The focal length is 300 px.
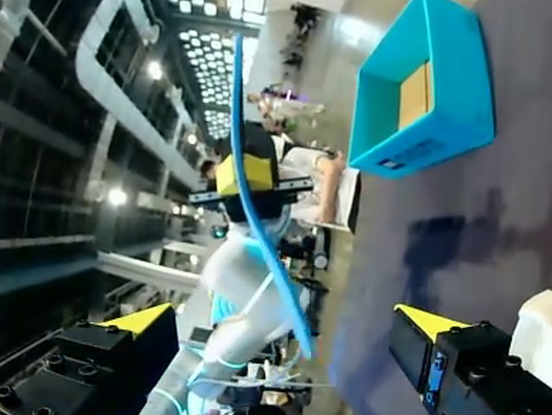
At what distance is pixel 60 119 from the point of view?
4.13 m

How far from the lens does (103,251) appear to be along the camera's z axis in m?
5.97

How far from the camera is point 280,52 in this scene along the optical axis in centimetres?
651.9

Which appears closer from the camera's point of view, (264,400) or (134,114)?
(264,400)

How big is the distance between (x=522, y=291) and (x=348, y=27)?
531.1 centimetres

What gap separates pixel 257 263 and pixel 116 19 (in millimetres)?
6453

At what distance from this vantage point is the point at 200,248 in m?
7.04

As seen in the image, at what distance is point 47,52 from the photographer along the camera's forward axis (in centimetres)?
330.4

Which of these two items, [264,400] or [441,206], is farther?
[264,400]

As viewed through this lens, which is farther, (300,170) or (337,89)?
(337,89)

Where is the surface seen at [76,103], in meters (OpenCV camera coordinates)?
(-3.676, -1.874, 4.380)

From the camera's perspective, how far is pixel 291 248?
413.3 centimetres

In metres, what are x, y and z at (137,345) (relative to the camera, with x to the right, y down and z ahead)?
(-0.044, 0.044, 0.080)

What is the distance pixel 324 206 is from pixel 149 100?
21.108 ft

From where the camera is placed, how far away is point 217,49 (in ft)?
22.09

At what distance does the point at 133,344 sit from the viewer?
0.08 metres

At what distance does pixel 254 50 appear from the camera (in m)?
6.65

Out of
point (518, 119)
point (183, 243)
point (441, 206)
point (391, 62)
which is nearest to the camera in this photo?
point (518, 119)

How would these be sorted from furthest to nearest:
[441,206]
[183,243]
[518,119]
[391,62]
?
[183,243] → [391,62] → [441,206] → [518,119]

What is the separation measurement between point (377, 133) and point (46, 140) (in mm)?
5326

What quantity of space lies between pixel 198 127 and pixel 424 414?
8118mm

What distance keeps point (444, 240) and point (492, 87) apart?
0.981 feet

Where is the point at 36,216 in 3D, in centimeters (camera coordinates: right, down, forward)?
(-417.3, 17.5, 400.3)
